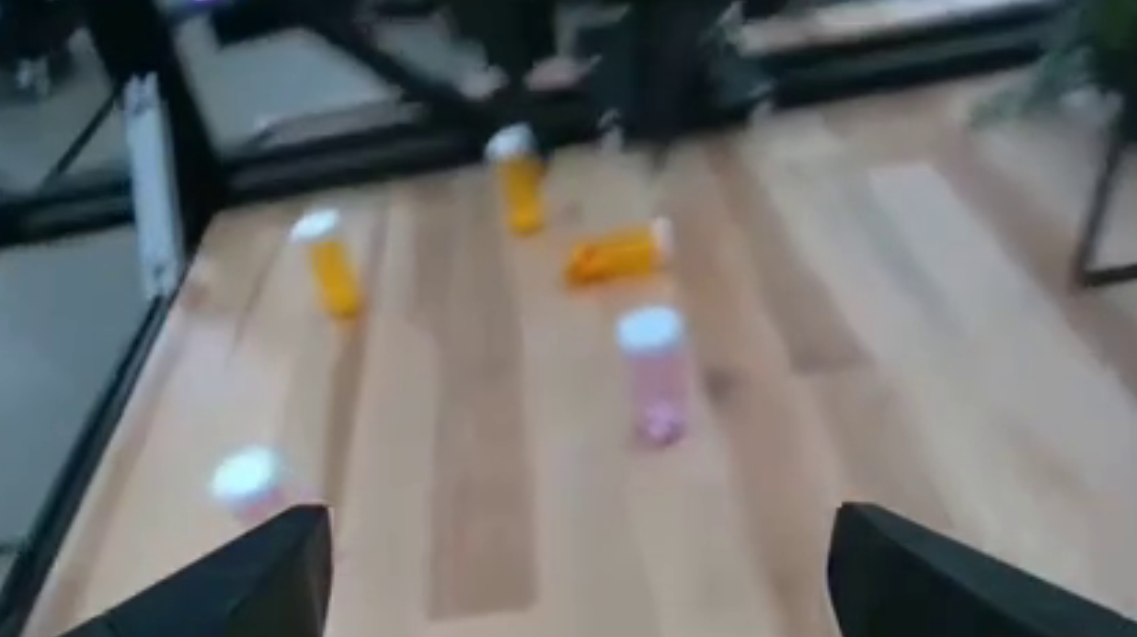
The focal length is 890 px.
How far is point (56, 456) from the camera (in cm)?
49.3
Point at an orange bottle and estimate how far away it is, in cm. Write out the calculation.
Position in the image: (627, 252)
Edges: (566, 270), (672, 240)
Span in the image = sqrt((672 - 566)**2 + (270 - 240)**2) = 110 px
Real span ~ 6.4 cm
Depth = focal length * real span / span in the image = 890 * 6.4 / 110 = 51.8 cm
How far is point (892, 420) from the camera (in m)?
0.397
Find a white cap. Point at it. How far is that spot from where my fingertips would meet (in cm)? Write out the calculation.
Where the fingertips would meet: pixel (586, 543), depth ~ 10.9 cm
White cap: pixel (246, 478), depth ~ 35.1 cm
Forward = object depth - fingertip depth = 35.1 - 10.9 = 24.2 cm
Right of the fingertips ~ -11.0 cm
Down from the fingertips ~ 1.6 cm
Straight-line distance = sqrt(forward**2 + right**2 + down**2) = sqrt(24.2**2 + (-11.0)**2 + 1.6**2) = 26.6 cm
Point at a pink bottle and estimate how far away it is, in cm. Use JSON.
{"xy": [649, 329], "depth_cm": 37.8}
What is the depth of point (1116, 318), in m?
0.421
